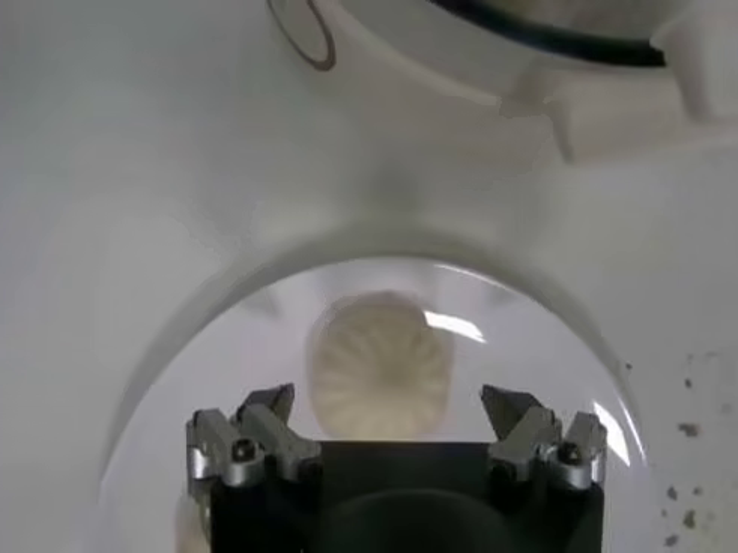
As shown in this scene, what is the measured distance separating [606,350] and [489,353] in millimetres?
84

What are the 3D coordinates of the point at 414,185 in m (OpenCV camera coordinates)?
(0.028, -0.058, 0.313)

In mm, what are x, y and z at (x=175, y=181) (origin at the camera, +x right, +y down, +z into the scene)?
(-116, -57, 294)

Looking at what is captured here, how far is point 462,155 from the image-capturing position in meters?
0.319

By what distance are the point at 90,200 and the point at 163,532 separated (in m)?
0.193

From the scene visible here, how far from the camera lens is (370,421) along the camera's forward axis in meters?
0.288

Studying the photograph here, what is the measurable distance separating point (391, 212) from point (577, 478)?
0.653ft

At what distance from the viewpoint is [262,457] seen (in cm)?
14.8

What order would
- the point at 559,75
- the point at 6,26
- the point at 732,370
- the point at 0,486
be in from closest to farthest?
the point at 559,75 < the point at 0,486 < the point at 6,26 < the point at 732,370

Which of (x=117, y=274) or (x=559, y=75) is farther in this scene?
(x=117, y=274)

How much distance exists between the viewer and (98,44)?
0.976 feet

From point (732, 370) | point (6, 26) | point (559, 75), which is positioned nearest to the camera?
point (559, 75)

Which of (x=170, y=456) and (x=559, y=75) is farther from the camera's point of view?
(x=170, y=456)

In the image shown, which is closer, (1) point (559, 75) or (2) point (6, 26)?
(1) point (559, 75)

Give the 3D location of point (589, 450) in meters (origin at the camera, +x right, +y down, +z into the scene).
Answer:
(0.068, 0.054, 0.152)

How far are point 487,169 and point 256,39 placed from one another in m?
0.169

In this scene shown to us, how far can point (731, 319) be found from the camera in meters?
0.333

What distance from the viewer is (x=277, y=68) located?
1.014 feet

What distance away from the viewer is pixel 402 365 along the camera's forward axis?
292 mm

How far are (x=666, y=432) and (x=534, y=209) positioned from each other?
168 millimetres

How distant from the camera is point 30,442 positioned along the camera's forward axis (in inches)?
10.59

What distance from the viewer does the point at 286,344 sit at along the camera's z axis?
0.923ft

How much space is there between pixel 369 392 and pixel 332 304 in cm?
5.7
